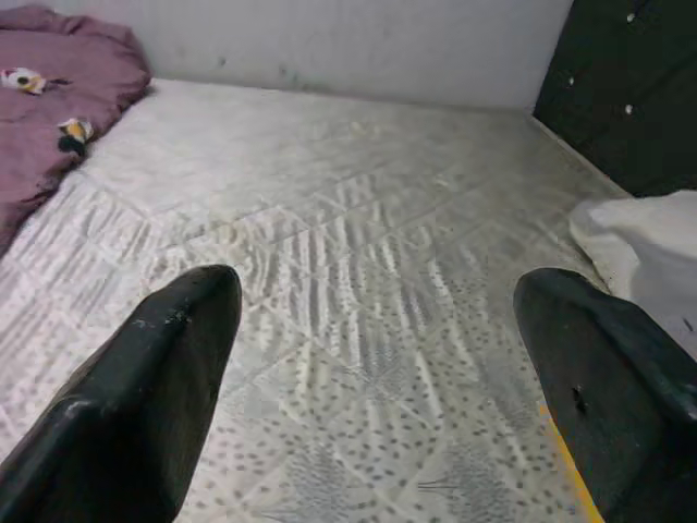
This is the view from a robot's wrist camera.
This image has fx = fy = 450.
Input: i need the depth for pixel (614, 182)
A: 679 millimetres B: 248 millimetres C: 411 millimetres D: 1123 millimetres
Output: D
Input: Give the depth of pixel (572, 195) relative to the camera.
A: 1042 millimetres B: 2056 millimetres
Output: A
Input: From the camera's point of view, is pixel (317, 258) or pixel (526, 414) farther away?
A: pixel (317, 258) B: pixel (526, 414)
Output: A
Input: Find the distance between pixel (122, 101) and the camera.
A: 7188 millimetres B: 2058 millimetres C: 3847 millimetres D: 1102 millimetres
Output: D
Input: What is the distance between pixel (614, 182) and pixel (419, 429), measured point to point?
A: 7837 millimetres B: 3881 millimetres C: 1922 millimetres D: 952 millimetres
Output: D
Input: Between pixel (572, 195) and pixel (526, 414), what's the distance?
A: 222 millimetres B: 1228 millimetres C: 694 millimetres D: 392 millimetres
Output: C
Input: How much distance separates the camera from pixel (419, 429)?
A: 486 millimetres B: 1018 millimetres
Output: A
